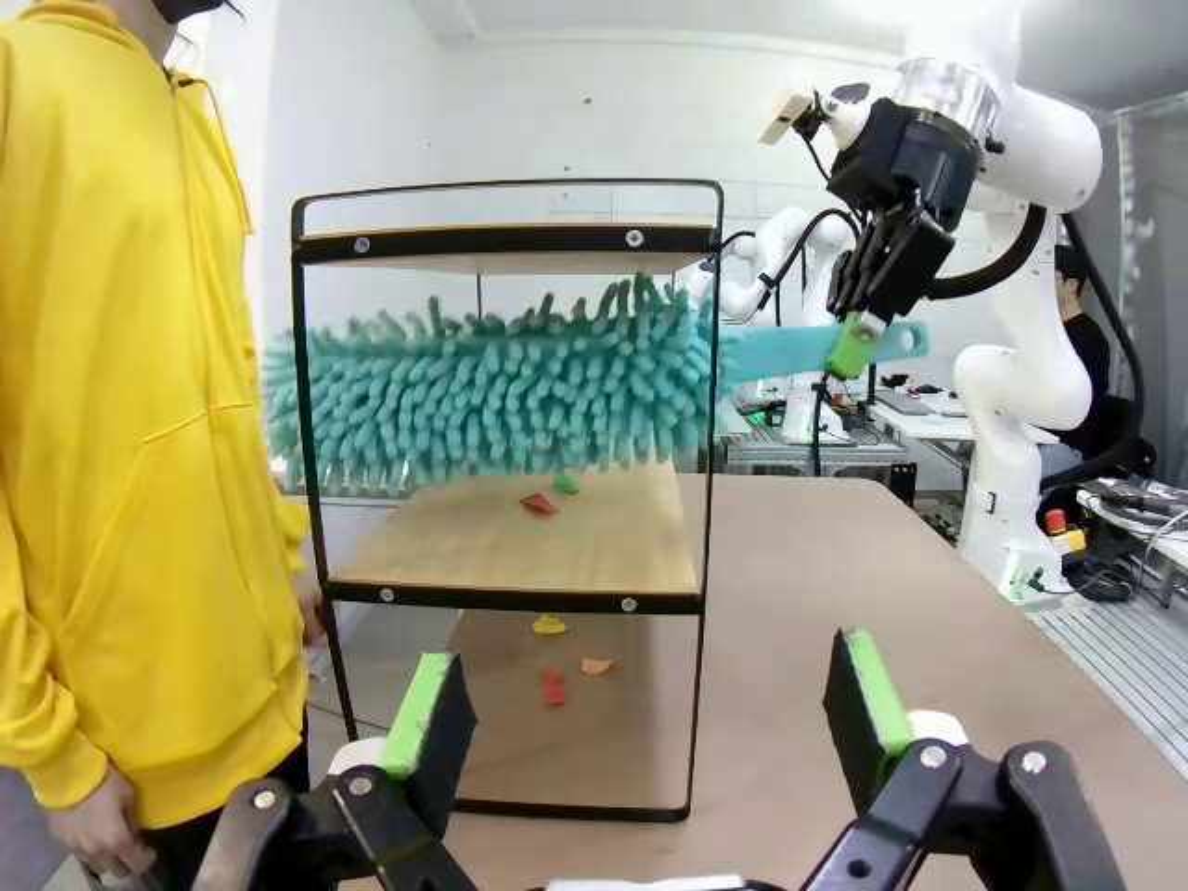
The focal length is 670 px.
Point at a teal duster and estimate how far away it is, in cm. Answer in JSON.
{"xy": [492, 390], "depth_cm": 33.0}
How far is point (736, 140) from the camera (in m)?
3.26
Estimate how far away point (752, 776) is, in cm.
41.5
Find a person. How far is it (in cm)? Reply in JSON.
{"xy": [130, 464], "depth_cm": 37.7}
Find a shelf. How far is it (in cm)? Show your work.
Position in the image: (520, 539)
Endpoints: (381, 526), (685, 526)
Apparent size = 685 - 381 = 304 px
True size ≈ 19.5 cm
Distance = focal length * true size / apparent size = 670 * 19.5 / 304 = 43.0 cm
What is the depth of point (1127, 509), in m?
1.00
